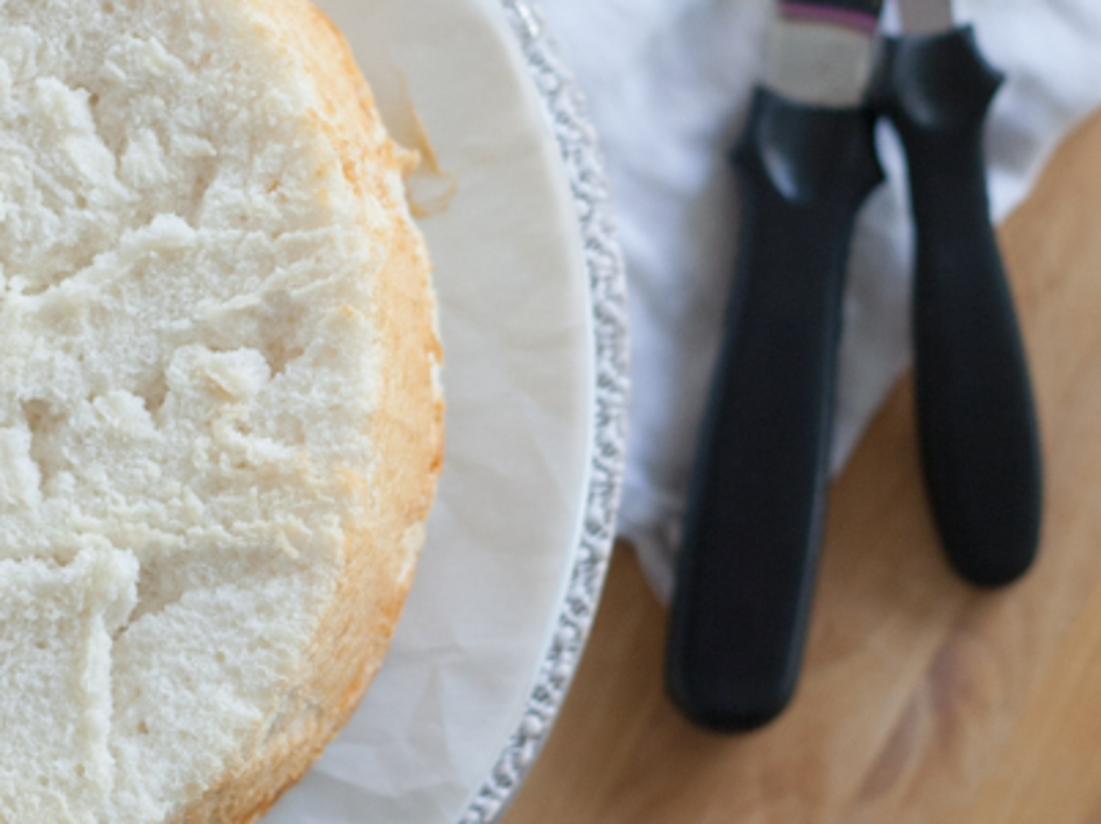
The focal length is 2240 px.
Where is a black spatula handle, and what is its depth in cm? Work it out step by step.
Location: (768, 414)
Endpoints: (724, 726), (812, 108)
Apparent span = √((812 − 724)² + (726 − 108)²) = 624 px
Real span ≈ 12.9 cm
Depth = focal length × real span / apparent span = 2240 × 12.9 / 624 = 46.3 cm
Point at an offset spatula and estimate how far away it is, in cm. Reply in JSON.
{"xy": [929, 64], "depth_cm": 46.2}
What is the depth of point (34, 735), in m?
0.37
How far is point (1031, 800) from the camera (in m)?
0.49
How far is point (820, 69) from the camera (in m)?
0.47
